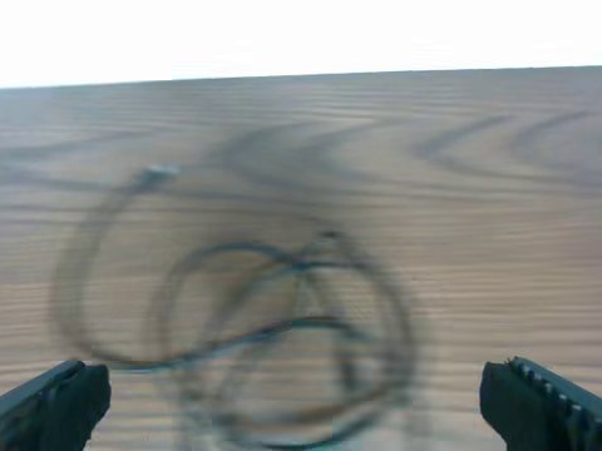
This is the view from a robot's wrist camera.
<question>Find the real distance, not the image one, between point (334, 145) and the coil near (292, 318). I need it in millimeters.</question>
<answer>169</answer>
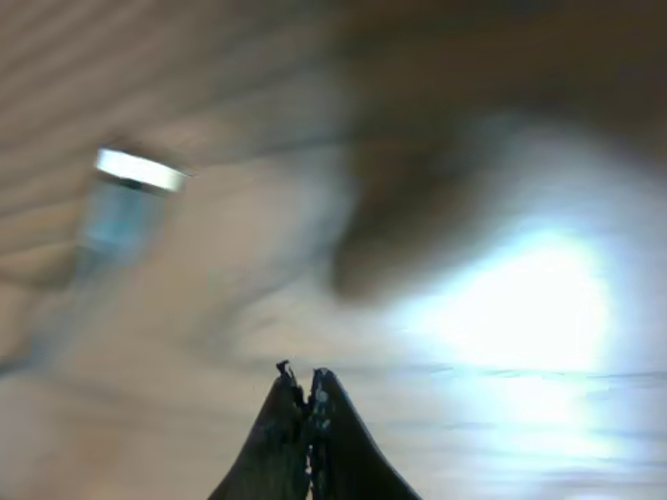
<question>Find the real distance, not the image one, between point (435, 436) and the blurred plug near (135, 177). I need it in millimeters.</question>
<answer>105</answer>
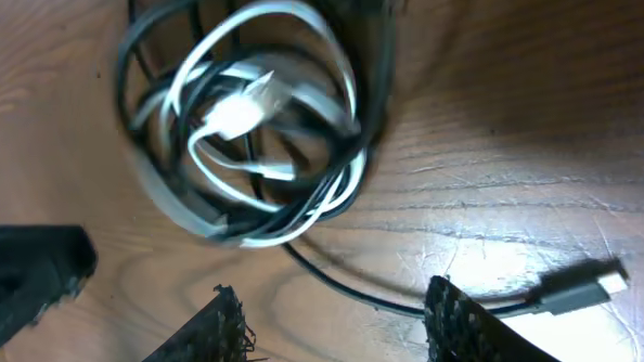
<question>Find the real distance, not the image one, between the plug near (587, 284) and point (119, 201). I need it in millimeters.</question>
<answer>339</answer>
